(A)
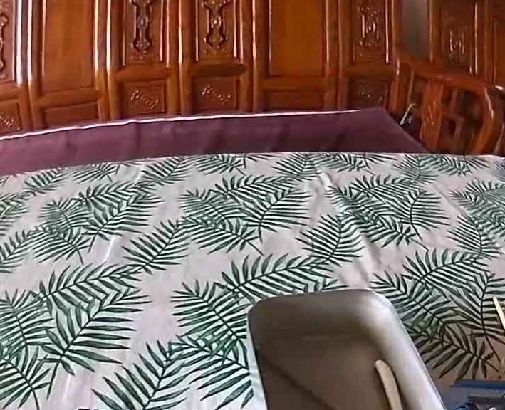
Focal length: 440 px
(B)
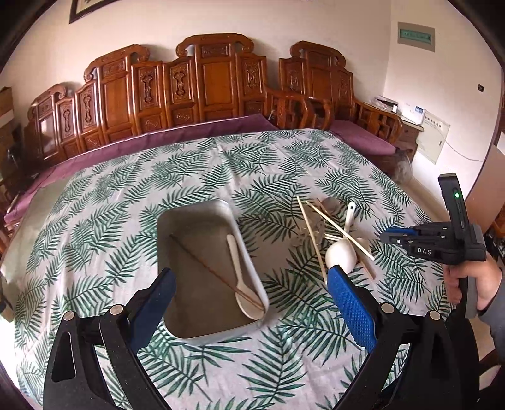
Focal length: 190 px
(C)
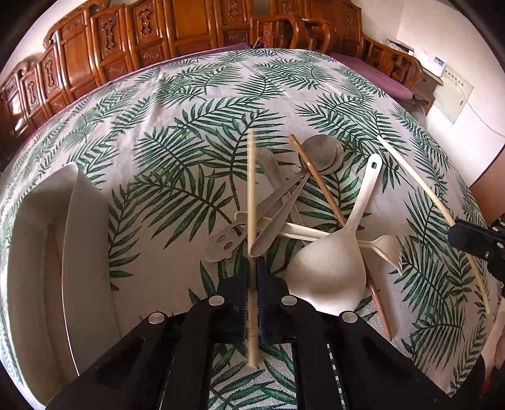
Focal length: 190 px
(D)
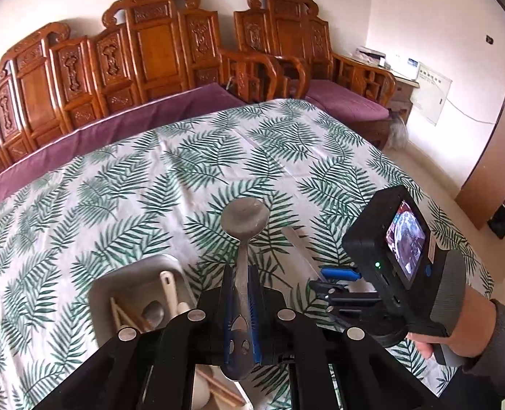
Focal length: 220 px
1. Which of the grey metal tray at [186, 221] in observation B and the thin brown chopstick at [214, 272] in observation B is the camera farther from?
the grey metal tray
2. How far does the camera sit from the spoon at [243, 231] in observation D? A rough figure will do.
6 in
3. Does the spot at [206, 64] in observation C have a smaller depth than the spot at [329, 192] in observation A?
yes
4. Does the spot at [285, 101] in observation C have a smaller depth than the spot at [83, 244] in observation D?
yes
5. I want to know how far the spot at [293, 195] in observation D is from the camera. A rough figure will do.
15 in
